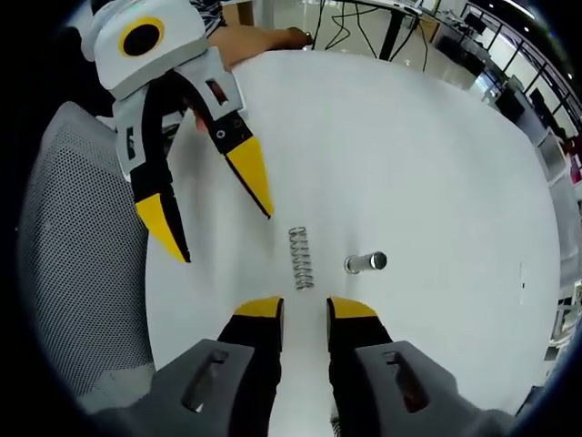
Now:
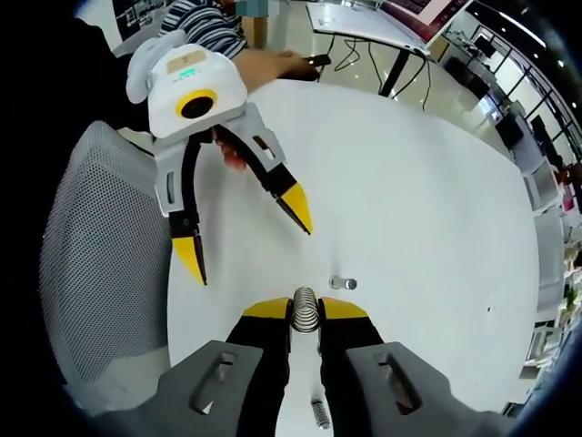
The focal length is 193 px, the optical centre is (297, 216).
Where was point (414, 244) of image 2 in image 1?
[441, 208]
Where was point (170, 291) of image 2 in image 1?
[150, 289]
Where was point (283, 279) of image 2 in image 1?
[282, 262]
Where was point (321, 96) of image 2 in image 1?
[312, 63]
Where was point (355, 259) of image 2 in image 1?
[374, 230]
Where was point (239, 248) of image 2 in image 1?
[224, 227]
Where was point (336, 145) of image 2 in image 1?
[335, 103]
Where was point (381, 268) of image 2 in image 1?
[408, 239]
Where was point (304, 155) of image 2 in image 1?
[298, 115]
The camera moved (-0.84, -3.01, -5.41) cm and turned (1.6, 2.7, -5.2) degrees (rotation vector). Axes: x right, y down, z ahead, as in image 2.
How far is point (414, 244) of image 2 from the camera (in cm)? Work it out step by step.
Match in image 1: (441, 208)
Lens distortion: too large to triangulate
Depth by eye ≈ 24.6 cm
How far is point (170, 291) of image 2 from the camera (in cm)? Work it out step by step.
Match in image 1: (150, 289)
Lens distortion: too large to triangulate
Depth by eye ≈ 20.0 cm
